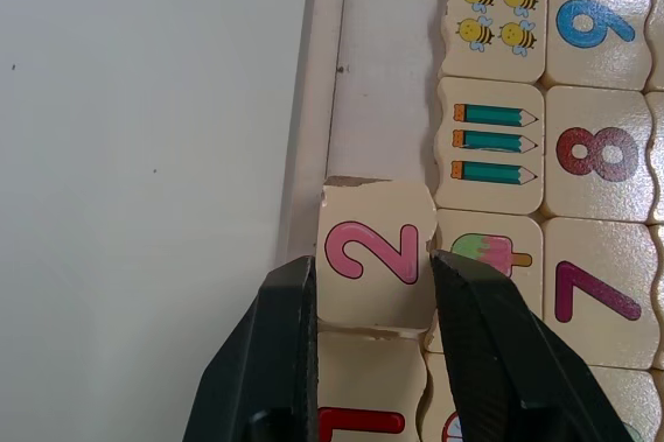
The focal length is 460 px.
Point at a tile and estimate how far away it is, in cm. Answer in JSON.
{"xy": [596, 48], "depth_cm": 12.4}
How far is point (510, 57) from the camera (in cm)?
12.3
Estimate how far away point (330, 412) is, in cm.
10.6
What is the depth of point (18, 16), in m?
0.130
